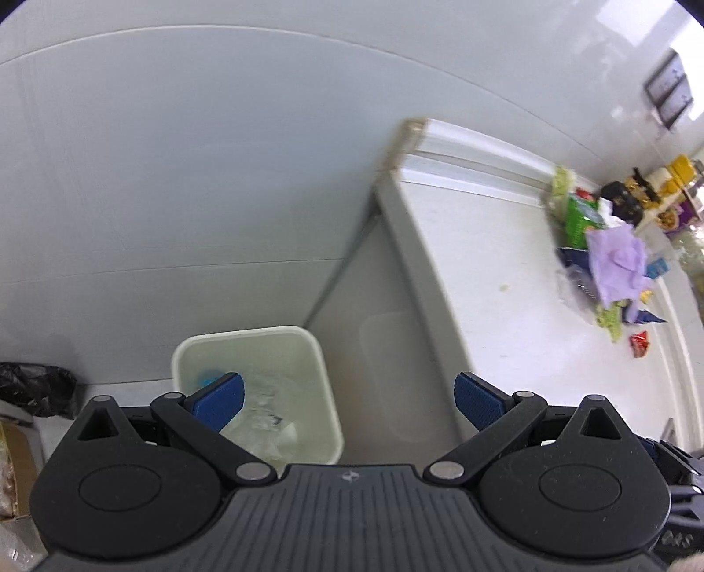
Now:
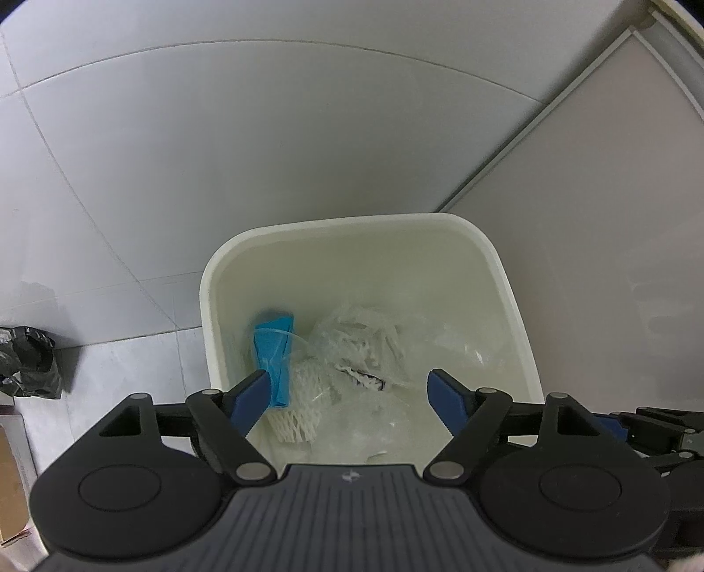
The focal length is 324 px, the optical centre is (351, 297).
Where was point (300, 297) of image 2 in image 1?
[225, 367]
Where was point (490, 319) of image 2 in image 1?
[320, 386]
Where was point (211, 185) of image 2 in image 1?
[174, 311]
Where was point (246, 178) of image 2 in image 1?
[190, 309]
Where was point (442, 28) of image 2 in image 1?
[257, 250]
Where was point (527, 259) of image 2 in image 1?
[347, 351]
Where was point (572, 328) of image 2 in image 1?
[365, 394]
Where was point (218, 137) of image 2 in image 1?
[173, 295]
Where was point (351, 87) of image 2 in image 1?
[226, 276]
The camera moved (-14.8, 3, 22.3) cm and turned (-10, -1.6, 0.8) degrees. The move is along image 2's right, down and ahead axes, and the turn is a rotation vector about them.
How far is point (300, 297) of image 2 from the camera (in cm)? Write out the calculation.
Same point in image 1: (225, 367)
Lens distortion: too large to triangulate
Depth by eye ≈ 30.2 cm
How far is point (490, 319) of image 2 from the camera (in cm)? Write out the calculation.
Same point in image 1: (320, 386)
Lens distortion: too large to triangulate
Depth by eye ≈ 25.4 cm
